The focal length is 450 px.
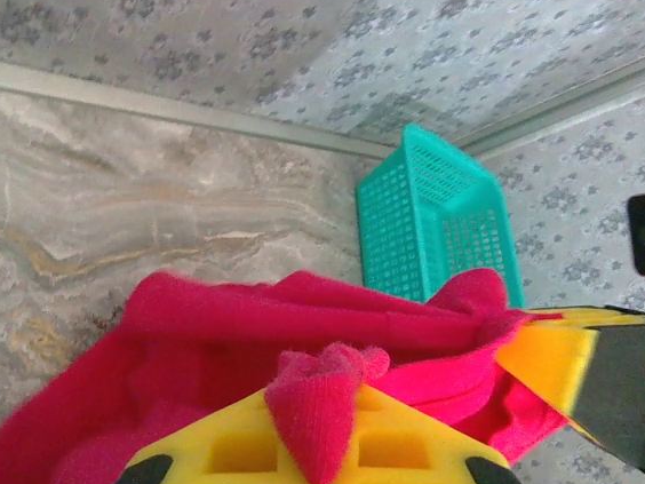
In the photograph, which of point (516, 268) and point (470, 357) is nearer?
point (470, 357)

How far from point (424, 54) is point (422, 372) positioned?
1.303ft

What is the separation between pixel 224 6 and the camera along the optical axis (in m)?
0.330

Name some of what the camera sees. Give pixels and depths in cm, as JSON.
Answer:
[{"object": "t-shirt", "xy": [284, 332], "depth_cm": 19.5}, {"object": "basket", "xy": [437, 223], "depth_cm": 71.4}]

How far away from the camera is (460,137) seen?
762 mm

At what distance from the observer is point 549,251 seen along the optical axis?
711 mm

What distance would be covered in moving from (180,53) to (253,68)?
72 millimetres

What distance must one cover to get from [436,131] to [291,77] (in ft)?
1.079

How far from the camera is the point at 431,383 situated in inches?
6.36

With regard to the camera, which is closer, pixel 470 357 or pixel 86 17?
pixel 470 357

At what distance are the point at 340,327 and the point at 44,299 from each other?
223 mm

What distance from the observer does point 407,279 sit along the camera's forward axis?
477 millimetres

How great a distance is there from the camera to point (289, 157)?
51.7 cm

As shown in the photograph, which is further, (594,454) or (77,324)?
(594,454)

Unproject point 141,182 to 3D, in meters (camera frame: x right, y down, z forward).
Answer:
(-0.153, -0.050, 0.373)

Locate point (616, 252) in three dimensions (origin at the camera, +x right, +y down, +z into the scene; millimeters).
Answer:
(424, 15, 651)

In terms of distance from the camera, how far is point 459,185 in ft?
2.171

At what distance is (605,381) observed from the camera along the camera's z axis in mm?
176
